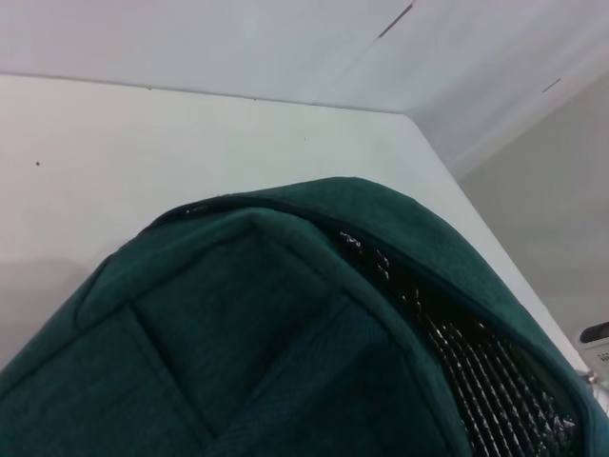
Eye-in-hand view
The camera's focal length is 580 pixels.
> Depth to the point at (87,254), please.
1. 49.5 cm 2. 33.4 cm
2. 33.4 cm
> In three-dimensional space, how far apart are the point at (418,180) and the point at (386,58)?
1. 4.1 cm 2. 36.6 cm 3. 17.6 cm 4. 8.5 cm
3. 17.6 cm
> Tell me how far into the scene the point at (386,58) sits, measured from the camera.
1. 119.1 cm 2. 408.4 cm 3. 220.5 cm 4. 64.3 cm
4. 64.3 cm
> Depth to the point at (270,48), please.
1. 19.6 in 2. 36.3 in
1. 19.6 in
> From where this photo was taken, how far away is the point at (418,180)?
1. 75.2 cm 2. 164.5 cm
1. 75.2 cm
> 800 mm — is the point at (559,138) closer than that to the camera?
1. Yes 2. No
2. No
